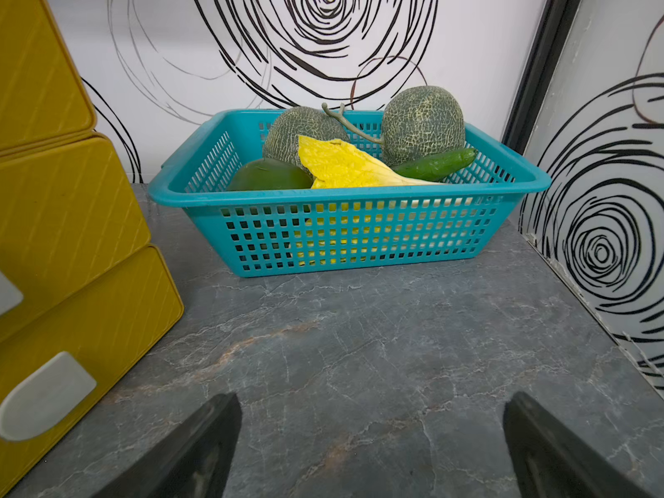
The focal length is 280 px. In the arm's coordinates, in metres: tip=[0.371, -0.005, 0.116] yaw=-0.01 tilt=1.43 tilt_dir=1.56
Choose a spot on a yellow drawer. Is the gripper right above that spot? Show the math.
Yellow drawer: pixel (112, 320)
Going straight down, the gripper lands: below the picture
Gap right in the picture ≈ -0.174 m
Gap up in the picture ≈ 0.075 m
Picture right, in the arm's axes = (cos(yaw), sin(yaw)) = (cos(-0.01), sin(-0.01)) = (1.000, -0.010)
Picture up, in the arm's axes = (-sin(yaw), cos(yaw)) = (0.010, 1.000)
Move = gap right × picture right + gap up × picture up = -0.174 × (1.000, -0.010) + 0.075 × (0.010, 1.000) = (-0.173, 0.077) m
New position = tip + move = (0.371, -0.005) + (-0.173, 0.077) = (0.198, 0.072) m
Distance to move = √((-0.173)² + 0.077²) = 0.189 m
Lined up (within 0.02 m)? 0.189 ≥ 0.02, so no
